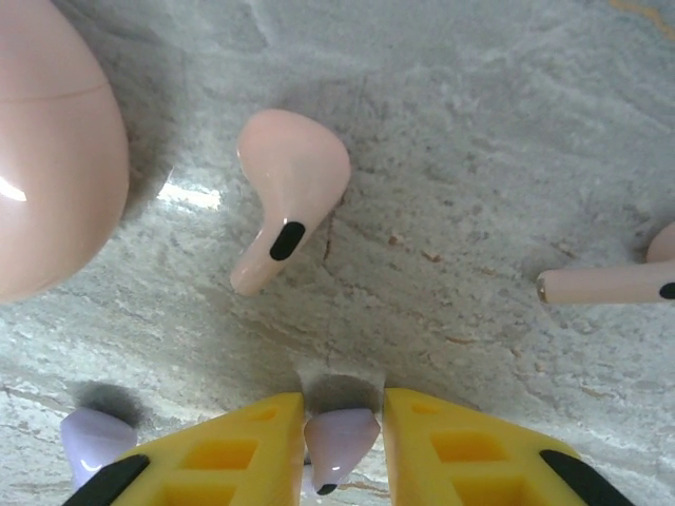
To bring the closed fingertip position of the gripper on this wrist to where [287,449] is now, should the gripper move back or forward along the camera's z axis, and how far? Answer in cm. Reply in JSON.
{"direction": "back", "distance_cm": 2.4}

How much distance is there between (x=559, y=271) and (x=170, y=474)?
7.1 cm

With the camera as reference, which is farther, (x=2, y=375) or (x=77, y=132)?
(x=2, y=375)

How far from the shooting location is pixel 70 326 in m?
0.083

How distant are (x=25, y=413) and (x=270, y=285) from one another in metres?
0.073

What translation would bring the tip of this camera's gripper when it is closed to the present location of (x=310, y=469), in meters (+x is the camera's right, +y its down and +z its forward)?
(-0.008, 0.018, 0.008)

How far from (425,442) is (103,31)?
78 millimetres

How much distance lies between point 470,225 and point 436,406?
0.037 metres

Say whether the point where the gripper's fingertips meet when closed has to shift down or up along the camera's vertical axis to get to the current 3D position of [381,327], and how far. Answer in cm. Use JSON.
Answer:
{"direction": "up", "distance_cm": 2.1}

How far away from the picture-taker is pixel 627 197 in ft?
0.219

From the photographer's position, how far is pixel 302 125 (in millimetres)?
56

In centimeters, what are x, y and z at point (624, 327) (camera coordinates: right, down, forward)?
(5.6, 1.5, 8.0)

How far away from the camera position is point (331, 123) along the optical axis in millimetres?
62

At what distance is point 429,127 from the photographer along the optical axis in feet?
0.203

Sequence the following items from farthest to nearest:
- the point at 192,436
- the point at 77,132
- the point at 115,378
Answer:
1. the point at 115,378
2. the point at 192,436
3. the point at 77,132

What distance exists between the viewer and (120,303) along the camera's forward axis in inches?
3.14

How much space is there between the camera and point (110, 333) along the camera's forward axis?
84 mm

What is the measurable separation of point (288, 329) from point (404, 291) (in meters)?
0.024

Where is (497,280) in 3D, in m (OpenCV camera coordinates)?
(0.029, 0.005, 0.075)

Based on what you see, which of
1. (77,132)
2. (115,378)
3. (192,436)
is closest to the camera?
(77,132)

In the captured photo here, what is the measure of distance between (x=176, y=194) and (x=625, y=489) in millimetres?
132

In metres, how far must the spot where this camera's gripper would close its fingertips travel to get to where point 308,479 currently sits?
0.026

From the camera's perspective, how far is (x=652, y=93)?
0.059 metres

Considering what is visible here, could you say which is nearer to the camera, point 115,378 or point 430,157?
point 430,157

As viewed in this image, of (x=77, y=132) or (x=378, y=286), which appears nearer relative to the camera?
(x=77, y=132)

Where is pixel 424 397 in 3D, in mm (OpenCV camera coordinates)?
(18, 30, 84)

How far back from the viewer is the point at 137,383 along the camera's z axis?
91 mm
